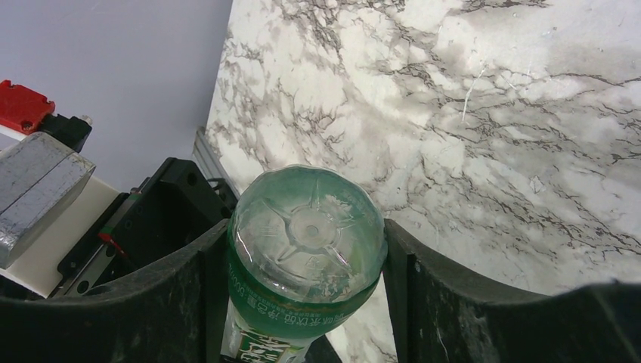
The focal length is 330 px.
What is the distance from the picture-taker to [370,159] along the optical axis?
334 millimetres

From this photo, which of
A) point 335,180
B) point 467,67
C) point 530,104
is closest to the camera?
point 335,180

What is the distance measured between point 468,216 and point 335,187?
0.16 metres

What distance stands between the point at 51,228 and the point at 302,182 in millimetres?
117

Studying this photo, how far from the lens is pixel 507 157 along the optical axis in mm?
230

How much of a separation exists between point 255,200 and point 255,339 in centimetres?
6.2

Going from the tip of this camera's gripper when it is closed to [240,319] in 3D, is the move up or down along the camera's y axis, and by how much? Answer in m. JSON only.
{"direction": "down", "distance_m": 0.036}

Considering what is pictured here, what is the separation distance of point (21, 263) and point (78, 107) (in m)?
0.62

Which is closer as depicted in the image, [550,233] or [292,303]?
[292,303]

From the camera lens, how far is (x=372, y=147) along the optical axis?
13.07 inches

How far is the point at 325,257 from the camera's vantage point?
0.388 ft

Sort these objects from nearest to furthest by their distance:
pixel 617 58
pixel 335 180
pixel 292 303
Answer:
pixel 292 303, pixel 335 180, pixel 617 58

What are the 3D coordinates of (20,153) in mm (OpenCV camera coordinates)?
(-111, -11, 119)

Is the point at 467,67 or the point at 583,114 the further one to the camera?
the point at 467,67

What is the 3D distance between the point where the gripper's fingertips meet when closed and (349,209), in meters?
0.03

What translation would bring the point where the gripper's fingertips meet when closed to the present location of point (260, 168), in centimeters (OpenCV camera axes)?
(-9.3, -4.3, 37.3)

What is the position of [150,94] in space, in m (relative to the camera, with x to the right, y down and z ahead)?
(-0.353, -0.184, 0.668)

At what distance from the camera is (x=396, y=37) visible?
0.31 meters

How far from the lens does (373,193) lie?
332 millimetres

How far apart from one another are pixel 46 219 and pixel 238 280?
0.272 ft

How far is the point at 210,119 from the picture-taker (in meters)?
0.70

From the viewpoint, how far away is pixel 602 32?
188 millimetres

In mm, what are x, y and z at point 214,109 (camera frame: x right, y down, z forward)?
(-228, -156, 686)

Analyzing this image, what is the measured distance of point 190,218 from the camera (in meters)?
0.20

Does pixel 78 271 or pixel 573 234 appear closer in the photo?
pixel 78 271

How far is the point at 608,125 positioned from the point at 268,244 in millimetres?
204

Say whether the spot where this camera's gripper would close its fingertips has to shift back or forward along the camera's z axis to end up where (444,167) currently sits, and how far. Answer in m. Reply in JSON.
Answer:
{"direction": "forward", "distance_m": 0.119}
